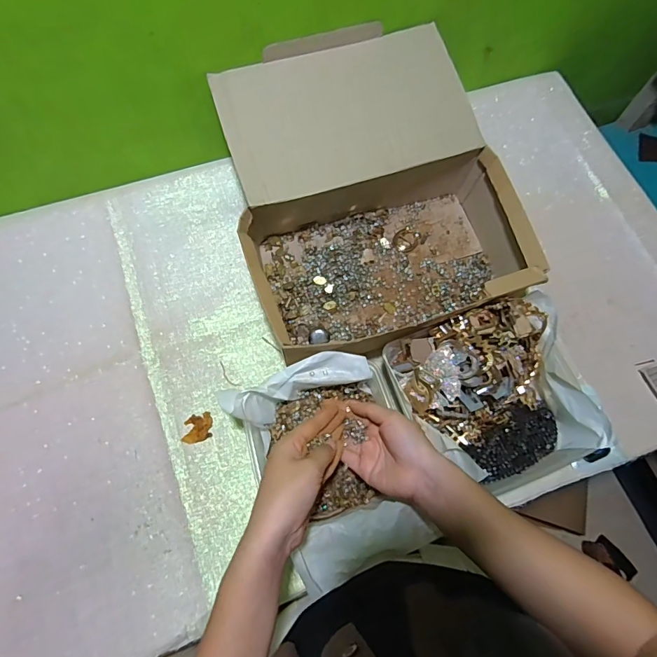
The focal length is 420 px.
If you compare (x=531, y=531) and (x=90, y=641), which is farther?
(x=90, y=641)

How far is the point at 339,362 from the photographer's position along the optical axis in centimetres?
47.0

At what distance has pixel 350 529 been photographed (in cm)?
41.5

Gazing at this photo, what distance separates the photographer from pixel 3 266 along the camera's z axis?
1.904 ft

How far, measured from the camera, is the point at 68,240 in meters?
0.596

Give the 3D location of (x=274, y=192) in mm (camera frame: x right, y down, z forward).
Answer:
(-65, -163, 505)

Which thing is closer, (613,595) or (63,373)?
(613,595)

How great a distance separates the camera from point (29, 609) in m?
0.450

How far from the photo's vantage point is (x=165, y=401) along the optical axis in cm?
52.8

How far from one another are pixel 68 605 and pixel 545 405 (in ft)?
1.935

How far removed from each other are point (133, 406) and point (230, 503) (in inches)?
6.77

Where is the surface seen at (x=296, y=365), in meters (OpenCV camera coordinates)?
(-0.036, 0.042, 0.469)

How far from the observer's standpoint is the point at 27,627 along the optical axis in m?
0.444

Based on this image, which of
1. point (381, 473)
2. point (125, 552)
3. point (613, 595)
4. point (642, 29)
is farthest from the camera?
point (642, 29)

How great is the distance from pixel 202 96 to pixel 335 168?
0.659 ft

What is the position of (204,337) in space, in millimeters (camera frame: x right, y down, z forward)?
(-165, 13, 558)

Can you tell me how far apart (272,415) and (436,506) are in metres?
0.208

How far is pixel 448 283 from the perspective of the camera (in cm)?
58.5

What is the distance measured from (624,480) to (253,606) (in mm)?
1237

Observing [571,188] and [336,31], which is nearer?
[336,31]

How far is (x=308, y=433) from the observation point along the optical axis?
386mm

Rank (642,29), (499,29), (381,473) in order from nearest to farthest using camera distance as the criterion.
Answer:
(381,473) → (499,29) → (642,29)

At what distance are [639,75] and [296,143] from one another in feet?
2.283
